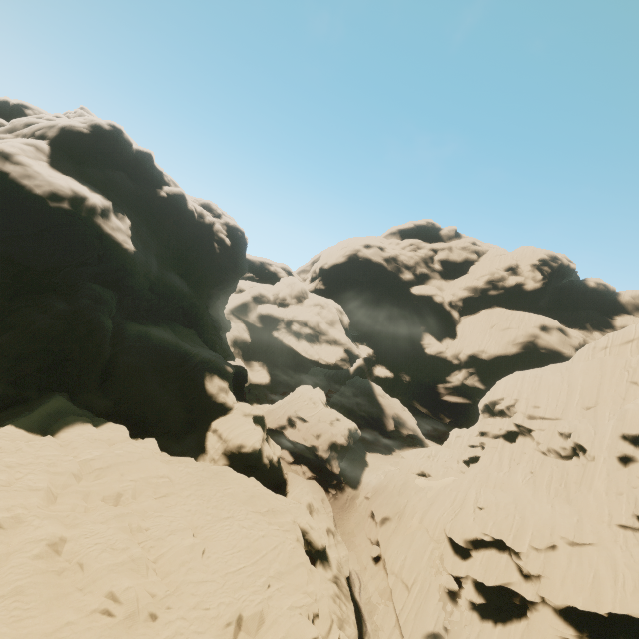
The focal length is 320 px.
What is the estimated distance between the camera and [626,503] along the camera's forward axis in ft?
98.2

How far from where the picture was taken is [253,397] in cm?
6875

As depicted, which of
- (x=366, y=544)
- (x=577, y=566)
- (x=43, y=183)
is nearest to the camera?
(x=577, y=566)

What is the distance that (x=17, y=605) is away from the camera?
11.9 m

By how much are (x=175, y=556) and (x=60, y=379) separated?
1929 cm

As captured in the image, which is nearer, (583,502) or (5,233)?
(5,233)

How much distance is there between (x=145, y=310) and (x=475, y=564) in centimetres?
4719

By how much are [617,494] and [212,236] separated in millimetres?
61105

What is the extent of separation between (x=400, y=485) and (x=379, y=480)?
651 centimetres

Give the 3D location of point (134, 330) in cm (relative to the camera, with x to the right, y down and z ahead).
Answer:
(-2125, 132, 3666)

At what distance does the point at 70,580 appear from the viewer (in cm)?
1389

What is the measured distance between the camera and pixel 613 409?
4006cm

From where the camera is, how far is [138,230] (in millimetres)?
40719

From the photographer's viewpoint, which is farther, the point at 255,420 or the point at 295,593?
the point at 255,420

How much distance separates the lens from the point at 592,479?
34031 millimetres

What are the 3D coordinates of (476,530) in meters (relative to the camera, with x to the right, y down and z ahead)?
(16.57, 22.24, 33.66)

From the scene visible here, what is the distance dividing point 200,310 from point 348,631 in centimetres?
4195

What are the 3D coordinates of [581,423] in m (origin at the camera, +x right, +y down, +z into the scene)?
(32.45, 12.92, 39.56)

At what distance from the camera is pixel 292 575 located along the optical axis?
68.3ft

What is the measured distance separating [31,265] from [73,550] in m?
24.9

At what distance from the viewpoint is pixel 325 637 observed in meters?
19.0

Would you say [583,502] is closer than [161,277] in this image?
Yes

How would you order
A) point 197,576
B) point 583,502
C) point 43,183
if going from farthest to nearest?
point 583,502 → point 43,183 → point 197,576
